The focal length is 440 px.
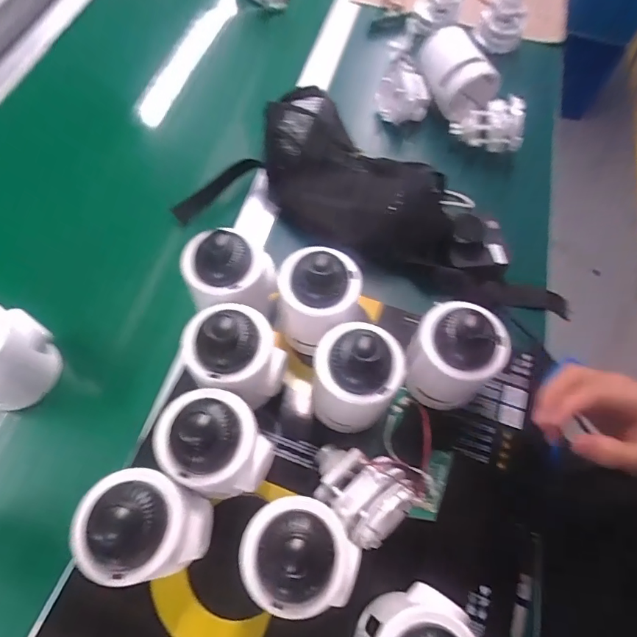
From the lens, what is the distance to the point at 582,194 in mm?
1591

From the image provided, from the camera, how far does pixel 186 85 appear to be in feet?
3.063

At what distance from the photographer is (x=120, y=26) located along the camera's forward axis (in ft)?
2.867

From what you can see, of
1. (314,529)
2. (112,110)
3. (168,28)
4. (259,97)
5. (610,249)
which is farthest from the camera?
(610,249)

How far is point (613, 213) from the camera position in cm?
164.0

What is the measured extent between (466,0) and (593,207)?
4.270 feet

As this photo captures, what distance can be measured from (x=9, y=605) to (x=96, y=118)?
1.010 metres

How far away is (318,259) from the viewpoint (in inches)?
15.17

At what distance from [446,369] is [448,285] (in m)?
0.162

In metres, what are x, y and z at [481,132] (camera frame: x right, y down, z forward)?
(0.204, -0.234, 0.555)

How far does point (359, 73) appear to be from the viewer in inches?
26.71

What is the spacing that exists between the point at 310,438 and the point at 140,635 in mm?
213

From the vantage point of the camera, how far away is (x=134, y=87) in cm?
101.4

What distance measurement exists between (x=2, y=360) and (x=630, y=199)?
6.332 feet

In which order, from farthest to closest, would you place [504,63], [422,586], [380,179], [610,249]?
[610,249] > [504,63] > [380,179] > [422,586]

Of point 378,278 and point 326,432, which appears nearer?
point 326,432

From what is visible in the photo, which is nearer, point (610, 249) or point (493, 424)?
point (493, 424)

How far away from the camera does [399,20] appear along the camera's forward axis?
661mm

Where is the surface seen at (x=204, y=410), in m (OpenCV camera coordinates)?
(-0.087, 0.070, 0.337)

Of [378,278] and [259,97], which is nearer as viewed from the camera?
[378,278]

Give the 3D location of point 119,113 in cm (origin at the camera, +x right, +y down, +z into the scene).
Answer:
(-47.2, -48.6, 104.8)

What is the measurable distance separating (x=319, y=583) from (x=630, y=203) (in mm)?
1854

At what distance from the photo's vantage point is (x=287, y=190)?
52.9 cm
